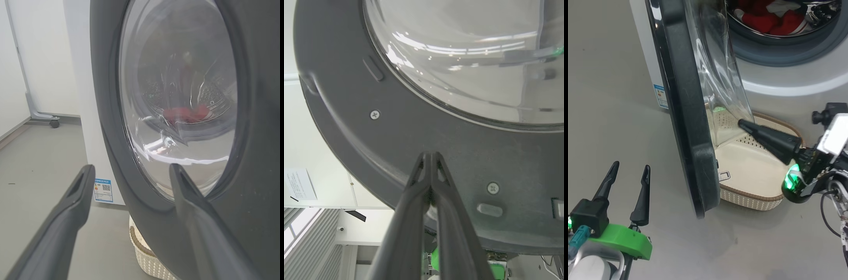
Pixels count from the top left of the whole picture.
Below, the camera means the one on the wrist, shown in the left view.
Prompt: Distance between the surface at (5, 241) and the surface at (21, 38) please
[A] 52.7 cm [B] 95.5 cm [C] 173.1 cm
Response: B

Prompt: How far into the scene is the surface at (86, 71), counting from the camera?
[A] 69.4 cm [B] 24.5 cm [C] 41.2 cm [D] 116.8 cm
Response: C

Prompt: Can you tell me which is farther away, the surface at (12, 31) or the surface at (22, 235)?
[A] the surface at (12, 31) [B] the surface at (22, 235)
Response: A

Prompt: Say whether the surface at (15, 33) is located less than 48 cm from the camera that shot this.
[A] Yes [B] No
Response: B

